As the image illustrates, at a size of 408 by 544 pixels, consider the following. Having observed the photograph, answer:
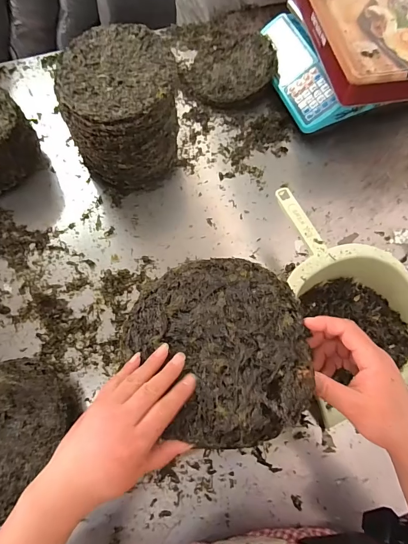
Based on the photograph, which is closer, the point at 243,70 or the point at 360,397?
the point at 360,397

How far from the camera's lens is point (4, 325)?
1.814 feet

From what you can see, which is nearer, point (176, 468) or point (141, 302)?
point (141, 302)

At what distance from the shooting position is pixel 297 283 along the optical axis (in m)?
0.49

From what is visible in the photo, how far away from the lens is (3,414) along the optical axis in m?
0.44

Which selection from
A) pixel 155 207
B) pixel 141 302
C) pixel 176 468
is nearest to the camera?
pixel 141 302

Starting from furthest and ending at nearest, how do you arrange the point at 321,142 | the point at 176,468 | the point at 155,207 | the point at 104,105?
the point at 321,142
the point at 155,207
the point at 104,105
the point at 176,468

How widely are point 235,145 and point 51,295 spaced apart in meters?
0.50

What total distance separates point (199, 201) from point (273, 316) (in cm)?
38.8

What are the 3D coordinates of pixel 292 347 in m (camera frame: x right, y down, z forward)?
(0.087, 0.075, 0.322)

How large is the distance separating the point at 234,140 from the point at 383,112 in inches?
14.57

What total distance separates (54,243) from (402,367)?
64.4 cm

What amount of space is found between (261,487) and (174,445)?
0.24 metres

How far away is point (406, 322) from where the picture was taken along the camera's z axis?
54.3 centimetres

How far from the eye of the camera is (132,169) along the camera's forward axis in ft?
2.04

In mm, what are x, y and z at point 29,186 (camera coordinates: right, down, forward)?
(-373, -183, 696)

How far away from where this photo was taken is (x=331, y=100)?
0.69m

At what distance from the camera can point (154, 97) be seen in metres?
0.54

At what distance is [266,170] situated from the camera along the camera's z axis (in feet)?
2.33

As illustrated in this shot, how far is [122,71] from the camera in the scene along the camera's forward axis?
55.5 cm

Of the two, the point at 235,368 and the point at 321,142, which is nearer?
the point at 235,368

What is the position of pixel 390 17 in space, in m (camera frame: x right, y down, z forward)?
(0.366, -0.498, 0.661)

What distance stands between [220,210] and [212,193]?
0.145 ft
